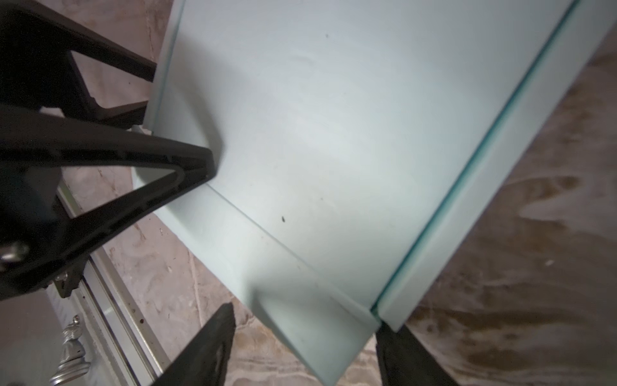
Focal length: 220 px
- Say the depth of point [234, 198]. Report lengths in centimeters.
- 9.7 centimeters
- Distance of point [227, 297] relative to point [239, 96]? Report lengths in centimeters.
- 13.1 centimeters
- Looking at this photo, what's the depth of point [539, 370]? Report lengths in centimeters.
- 8.7 centimeters
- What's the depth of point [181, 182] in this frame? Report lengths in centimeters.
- 9.6 centimeters
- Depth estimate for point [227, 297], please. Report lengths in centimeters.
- 15.8 centimeters
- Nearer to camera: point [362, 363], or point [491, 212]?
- Point [491, 212]
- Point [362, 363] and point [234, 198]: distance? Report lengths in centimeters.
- 10.7 centimeters
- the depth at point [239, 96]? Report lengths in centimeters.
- 9.2 centimeters
